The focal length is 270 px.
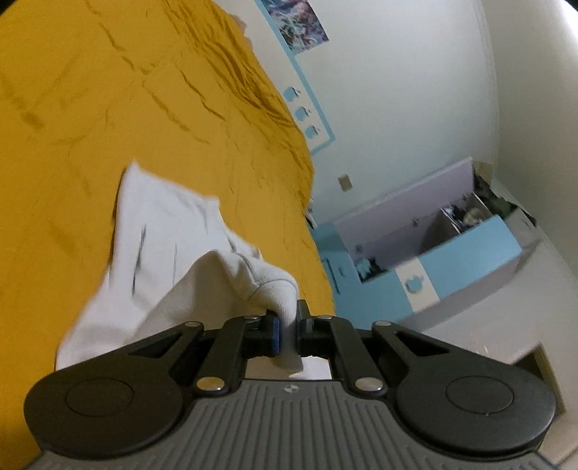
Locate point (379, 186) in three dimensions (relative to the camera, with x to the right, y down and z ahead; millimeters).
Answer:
(833, -565, 2525)

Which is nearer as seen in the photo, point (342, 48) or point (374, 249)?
point (342, 48)

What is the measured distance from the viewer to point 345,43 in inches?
63.02

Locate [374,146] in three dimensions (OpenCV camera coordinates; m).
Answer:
(0.716, -0.867, 2.234)

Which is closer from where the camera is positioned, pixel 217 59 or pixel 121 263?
pixel 121 263

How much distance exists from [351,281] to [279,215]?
4.324ft

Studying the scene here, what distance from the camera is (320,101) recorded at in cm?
191.3

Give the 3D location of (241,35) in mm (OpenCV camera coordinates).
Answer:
(-312, -1223, 1225)

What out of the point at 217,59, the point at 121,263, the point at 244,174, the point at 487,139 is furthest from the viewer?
the point at 487,139

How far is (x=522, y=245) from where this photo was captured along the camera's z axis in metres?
1.582

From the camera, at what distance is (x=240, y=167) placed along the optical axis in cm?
83.3

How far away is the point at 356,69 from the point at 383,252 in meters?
1.648

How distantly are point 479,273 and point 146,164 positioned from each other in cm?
207.1

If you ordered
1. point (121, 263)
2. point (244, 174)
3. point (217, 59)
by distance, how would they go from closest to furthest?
1. point (121, 263)
2. point (244, 174)
3. point (217, 59)

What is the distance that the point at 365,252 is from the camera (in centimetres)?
245.1

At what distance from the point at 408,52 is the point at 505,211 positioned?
1544 mm

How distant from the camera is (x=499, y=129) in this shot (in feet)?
6.820

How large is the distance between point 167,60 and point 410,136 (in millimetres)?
2180

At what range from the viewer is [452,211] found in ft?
6.952

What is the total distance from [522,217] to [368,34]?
1.916 meters

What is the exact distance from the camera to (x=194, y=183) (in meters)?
0.474

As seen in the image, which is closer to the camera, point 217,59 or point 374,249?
point 217,59

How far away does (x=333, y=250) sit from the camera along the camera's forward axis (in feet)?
8.067
